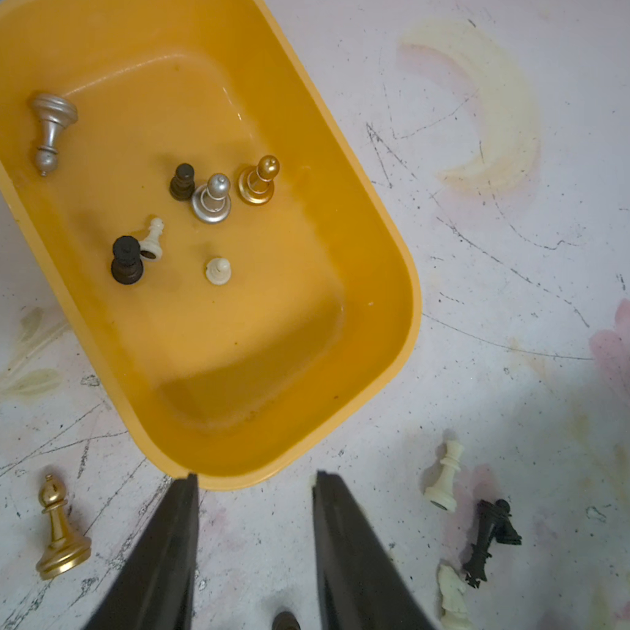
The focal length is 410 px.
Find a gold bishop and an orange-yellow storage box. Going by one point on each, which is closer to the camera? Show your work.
Gold bishop: at (60, 530), depth ≈ 20.4 cm
Orange-yellow storage box: at (249, 342), depth ≈ 25.7 cm
Comparison: 20.4 < 25.7
Closer to the camera: gold bishop
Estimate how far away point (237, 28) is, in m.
0.250
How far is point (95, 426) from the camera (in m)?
0.229
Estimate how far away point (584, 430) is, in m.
0.310
